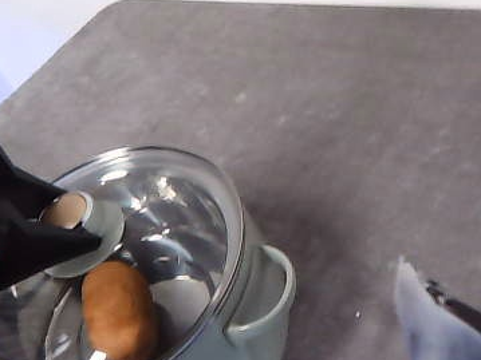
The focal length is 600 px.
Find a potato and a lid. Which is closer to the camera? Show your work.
Potato: at (121, 321), depth ≈ 46.3 cm
Lid: at (180, 205), depth ≈ 52.4 cm
Comparison: 46.3 < 52.4
Closer: potato
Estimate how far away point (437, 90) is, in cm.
65.0
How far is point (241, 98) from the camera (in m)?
0.770
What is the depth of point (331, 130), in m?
0.669
